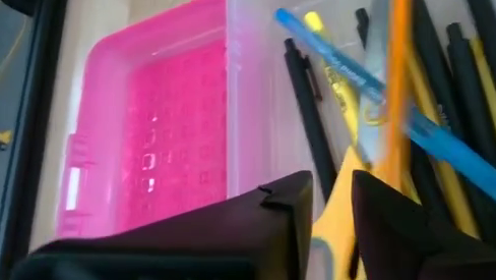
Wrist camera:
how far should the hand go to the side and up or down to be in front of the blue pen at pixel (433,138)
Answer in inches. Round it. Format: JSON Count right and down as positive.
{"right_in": 2, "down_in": 0}

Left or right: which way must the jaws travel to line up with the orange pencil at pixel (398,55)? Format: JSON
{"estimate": "right"}

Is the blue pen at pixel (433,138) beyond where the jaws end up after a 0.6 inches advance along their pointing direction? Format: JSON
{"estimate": true}

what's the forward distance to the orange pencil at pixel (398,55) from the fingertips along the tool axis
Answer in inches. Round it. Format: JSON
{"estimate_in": 2}

